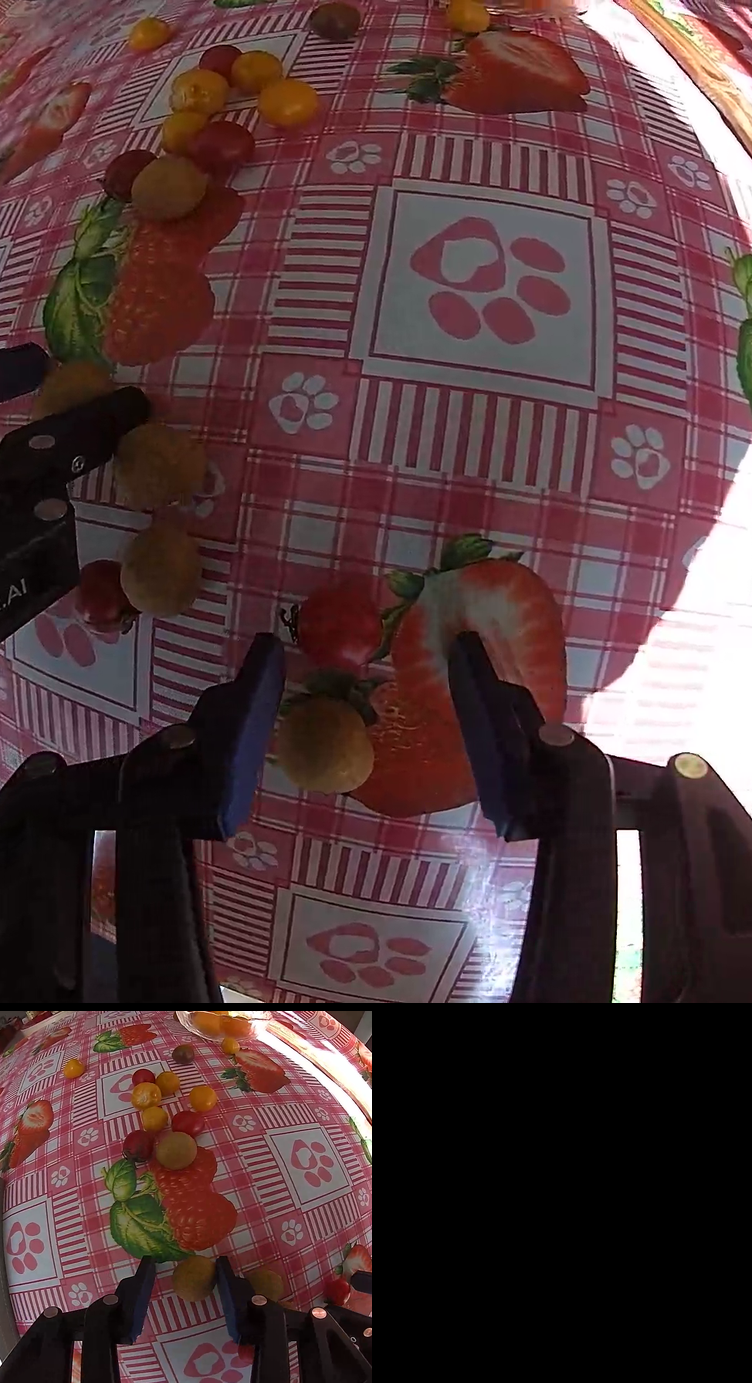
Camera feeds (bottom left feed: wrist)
The nearer to the camera, of the desk located at (298,1189) and the brownish-green fruit located at (194,1277), is the brownish-green fruit.
The distance of the brownish-green fruit located at (194,1277) from the desk located at (298,1189) is about 10 cm.
